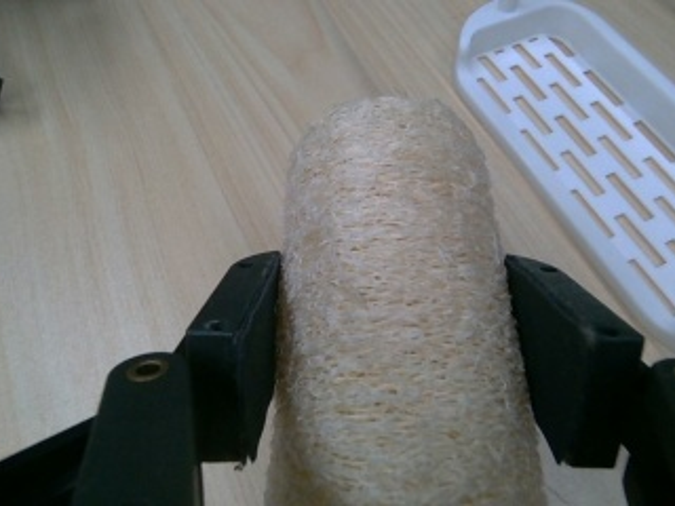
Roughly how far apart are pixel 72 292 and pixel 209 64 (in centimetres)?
11.2

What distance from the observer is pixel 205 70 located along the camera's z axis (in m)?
0.20

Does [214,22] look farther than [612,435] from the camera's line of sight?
Yes

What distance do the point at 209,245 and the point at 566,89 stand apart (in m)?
0.16

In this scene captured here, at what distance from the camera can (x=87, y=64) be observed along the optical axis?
0.672 feet

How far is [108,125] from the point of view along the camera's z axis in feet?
0.62

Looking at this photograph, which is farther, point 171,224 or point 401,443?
point 171,224

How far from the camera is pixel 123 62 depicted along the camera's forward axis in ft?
0.67

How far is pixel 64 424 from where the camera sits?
13.6 cm

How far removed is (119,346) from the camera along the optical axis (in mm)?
146

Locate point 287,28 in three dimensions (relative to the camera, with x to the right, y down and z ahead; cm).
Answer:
(-2.3, -10.4, 21.3)

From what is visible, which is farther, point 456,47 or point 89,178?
point 456,47

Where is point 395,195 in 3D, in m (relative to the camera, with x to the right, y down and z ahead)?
(0.009, -0.009, 0.071)

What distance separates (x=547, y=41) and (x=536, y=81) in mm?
26

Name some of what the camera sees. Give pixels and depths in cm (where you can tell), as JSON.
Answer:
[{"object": "white slotted plastic tray", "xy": [638, 180], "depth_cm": 17.0}, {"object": "pale beige loofah roll", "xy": [389, 306]}]

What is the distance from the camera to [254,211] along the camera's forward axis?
168 mm

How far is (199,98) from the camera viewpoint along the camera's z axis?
0.635ft

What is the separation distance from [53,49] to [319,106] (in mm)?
128
